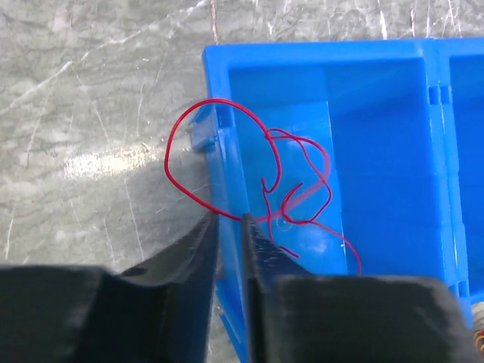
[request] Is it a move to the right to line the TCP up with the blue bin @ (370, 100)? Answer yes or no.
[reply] yes
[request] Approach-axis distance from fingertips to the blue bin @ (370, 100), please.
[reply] The blue bin @ (370, 100) is 0.122 m ahead.
